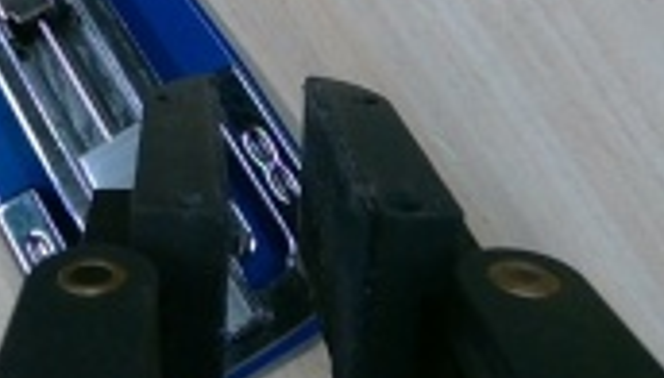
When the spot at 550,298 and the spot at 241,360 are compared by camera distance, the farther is the spot at 241,360.
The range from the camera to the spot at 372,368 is 8.2 centimeters.
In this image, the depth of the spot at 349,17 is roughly 17.3 centimeters.
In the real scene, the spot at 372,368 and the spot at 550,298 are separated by 1.8 centimeters, point to point.
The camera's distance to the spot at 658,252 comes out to 16.9 centimeters.
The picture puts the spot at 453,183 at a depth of 16.9 centimeters.
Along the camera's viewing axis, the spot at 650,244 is 16.9 centimeters out.
